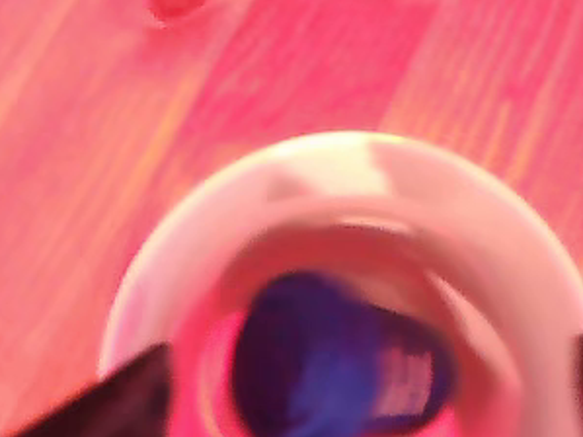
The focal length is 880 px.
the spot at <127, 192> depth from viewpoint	22.7 cm
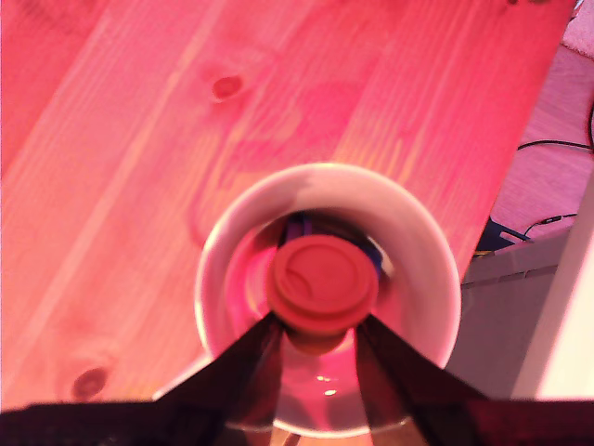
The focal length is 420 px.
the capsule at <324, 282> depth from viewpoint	11.2 cm
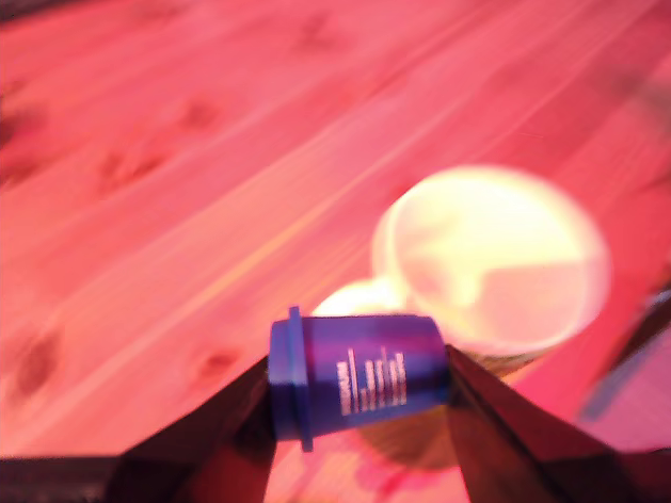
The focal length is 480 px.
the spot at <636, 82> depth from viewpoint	38.2 cm
